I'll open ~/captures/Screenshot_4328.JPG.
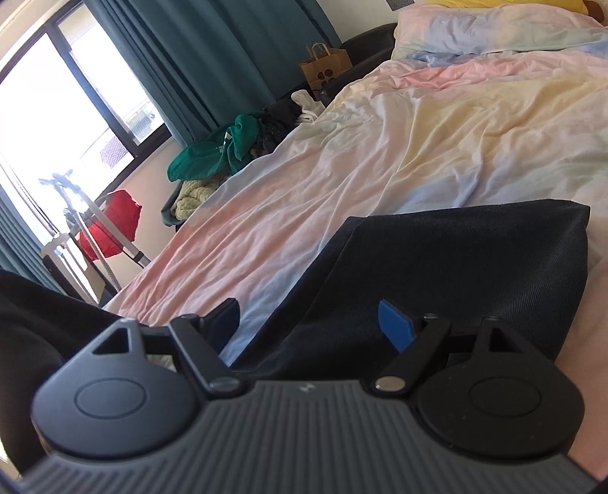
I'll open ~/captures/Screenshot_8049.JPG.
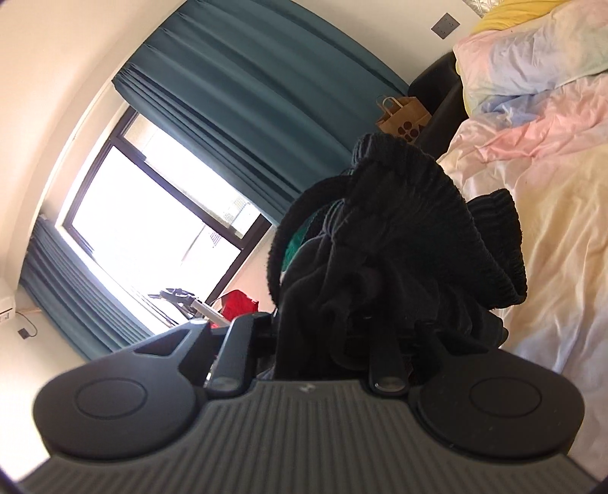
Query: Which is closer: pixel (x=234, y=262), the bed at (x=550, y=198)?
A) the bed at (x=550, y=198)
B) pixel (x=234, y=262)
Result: A
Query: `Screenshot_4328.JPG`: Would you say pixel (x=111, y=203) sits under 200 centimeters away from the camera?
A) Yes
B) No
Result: A
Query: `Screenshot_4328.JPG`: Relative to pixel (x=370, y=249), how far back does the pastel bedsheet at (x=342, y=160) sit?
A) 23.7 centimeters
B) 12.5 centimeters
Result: A
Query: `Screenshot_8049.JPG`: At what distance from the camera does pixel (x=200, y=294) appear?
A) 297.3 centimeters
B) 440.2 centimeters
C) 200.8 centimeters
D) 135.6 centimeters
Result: C
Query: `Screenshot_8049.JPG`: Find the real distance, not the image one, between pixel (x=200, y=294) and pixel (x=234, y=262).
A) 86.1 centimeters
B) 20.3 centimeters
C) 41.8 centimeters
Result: C
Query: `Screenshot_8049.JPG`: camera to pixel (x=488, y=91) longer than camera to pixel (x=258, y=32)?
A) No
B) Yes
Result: A
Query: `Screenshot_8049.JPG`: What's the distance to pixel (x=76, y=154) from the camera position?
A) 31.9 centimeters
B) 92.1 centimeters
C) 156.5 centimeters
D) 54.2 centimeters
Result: C
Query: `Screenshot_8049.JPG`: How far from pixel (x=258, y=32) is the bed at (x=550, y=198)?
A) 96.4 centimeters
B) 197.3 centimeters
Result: B
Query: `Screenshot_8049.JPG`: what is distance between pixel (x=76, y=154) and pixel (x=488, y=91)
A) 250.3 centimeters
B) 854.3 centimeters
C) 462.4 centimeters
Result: A
